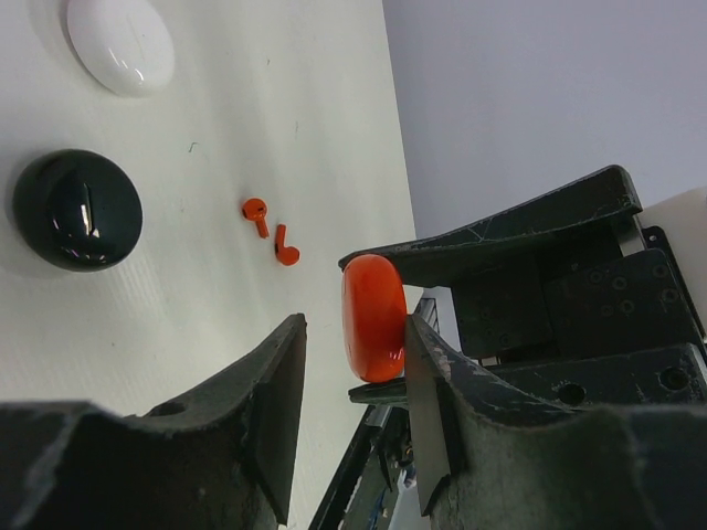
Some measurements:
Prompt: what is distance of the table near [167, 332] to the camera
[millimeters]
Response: 223 millimeters

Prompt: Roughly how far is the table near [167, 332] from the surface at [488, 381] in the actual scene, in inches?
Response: 7.3 inches

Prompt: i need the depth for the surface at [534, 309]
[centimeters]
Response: 19.4 centimeters

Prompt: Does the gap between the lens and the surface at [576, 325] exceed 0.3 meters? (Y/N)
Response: N

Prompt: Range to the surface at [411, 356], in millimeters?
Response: 121 millimeters

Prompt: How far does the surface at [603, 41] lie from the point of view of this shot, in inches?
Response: 24.7 inches

